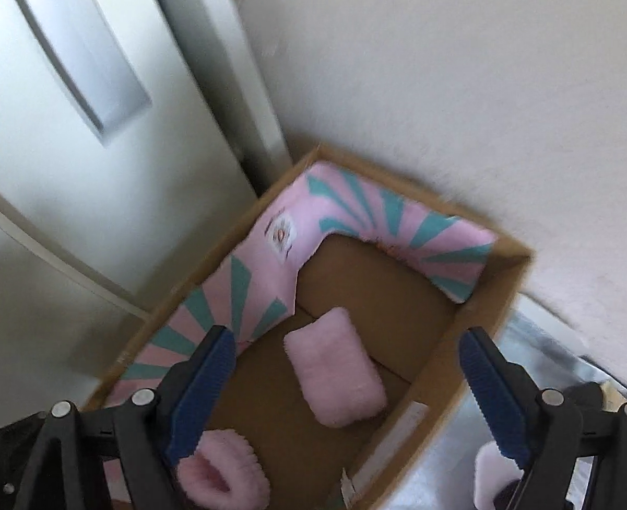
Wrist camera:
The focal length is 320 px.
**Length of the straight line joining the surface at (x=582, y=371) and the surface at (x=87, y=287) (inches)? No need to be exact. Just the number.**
16

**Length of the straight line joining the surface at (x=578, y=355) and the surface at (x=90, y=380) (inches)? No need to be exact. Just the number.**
18

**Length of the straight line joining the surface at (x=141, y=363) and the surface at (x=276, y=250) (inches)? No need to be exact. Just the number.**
5

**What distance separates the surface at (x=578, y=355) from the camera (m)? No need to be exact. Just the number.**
0.18

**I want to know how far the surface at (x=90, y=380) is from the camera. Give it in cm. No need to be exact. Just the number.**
25

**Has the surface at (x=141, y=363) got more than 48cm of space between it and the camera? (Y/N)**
N

